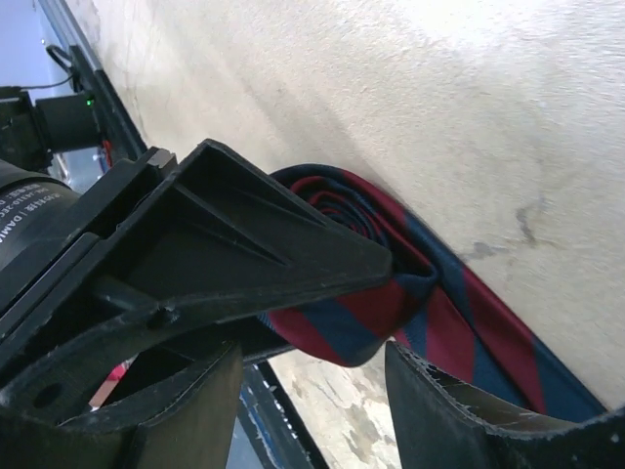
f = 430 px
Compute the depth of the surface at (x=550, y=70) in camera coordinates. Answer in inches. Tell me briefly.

The camera sees the surface at (x=550, y=70) at a depth of 4.4 inches.

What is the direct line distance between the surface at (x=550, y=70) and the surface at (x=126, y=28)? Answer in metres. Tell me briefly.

Measured point to point, the surface at (x=550, y=70) and the surface at (x=126, y=28) are 0.374 metres apart.

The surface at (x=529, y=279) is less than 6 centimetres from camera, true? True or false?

False

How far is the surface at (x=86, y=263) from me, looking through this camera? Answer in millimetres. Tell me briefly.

From where the picture was taken, the surface at (x=86, y=263) is about 124 millimetres away.

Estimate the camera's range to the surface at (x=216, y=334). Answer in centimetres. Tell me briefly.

The surface at (x=216, y=334) lies at roughly 17.1 centimetres from the camera.

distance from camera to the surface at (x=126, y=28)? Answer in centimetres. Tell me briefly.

The distance between the lens and the surface at (x=126, y=28) is 37.5 centimetres.

